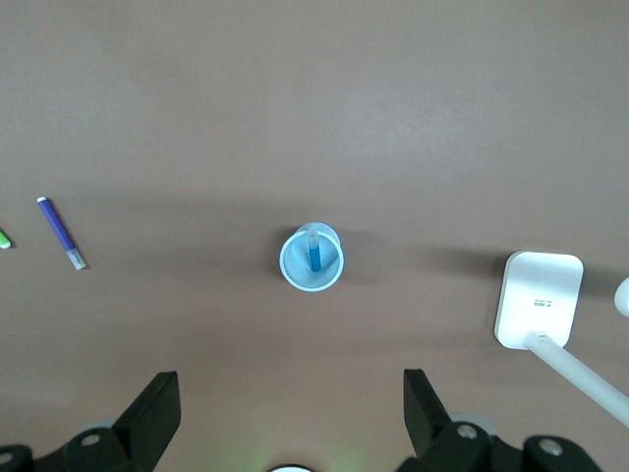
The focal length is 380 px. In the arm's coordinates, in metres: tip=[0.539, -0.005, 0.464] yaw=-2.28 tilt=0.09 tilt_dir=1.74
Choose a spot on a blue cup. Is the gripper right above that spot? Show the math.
Blue cup: pixel (296, 271)
Spot straight below the gripper: (323, 221)
Offset right in the image ~ -0.042 m
Offset up in the image ~ -0.071 m
Image right, in the arm's axes = (cos(yaw), sin(yaw)) = (cos(-2.28), sin(-2.28)) = (-0.651, -0.759)
Image up, in the arm's axes = (-sin(yaw), cos(yaw)) = (0.759, -0.651)
Move = offset right * image right + offset up * image up = -0.042 * (-0.651, -0.759) + (-0.071) * (0.759, -0.651) = (-0.027, 0.078) m
Goal = tip + move = (0.539, -0.005) + (-0.027, 0.078) = (0.512, 0.073) m
Length of the move = sqrt((-0.027)**2 + 0.078**2) = 0.083 m
Lined up (within 0.02 m)? 0.083 >= 0.02, so no
